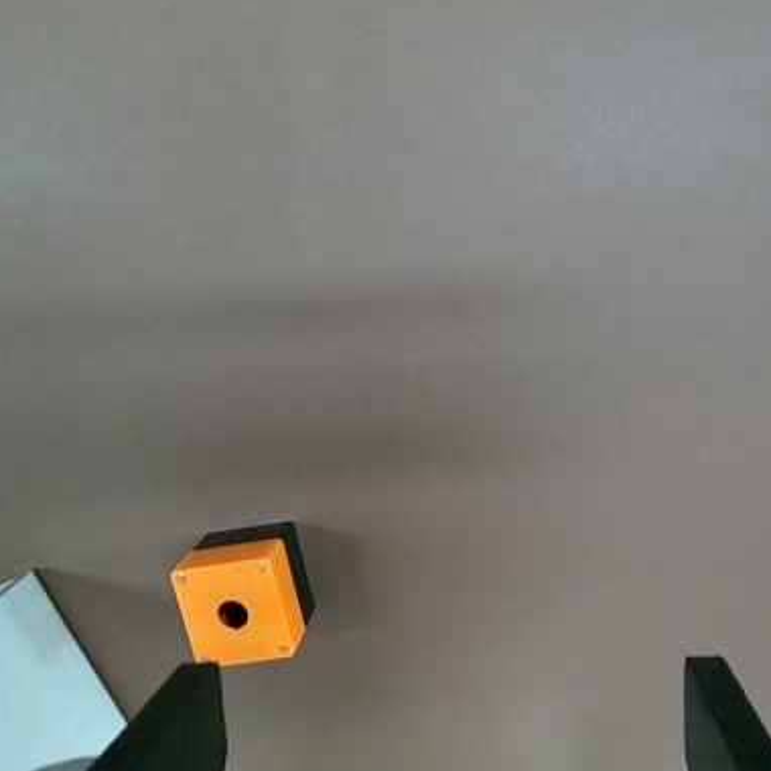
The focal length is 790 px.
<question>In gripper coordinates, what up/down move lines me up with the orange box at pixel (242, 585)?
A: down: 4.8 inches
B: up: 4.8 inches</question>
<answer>A: down: 4.8 inches</answer>
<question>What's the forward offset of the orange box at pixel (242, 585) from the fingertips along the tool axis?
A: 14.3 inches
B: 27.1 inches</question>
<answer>A: 14.3 inches</answer>
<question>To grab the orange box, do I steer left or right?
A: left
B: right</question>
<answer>A: left</answer>
